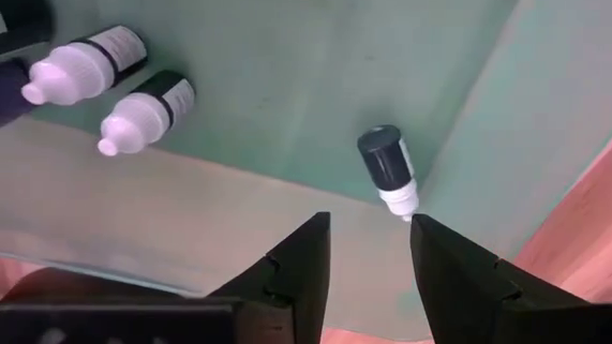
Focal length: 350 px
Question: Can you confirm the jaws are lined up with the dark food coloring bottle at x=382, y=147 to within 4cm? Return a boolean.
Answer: True

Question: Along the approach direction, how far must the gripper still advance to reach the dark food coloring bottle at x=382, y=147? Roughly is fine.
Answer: 4cm.

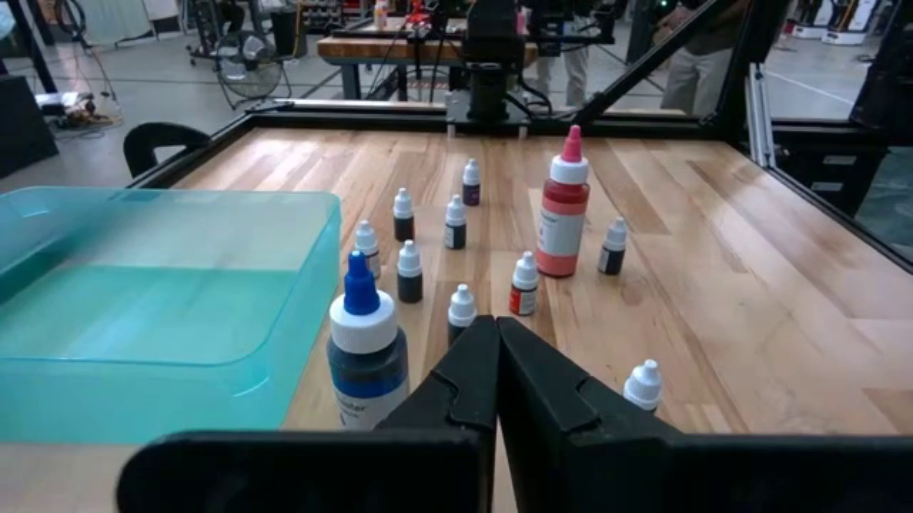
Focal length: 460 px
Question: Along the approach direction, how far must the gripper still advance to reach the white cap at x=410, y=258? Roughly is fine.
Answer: 22cm.

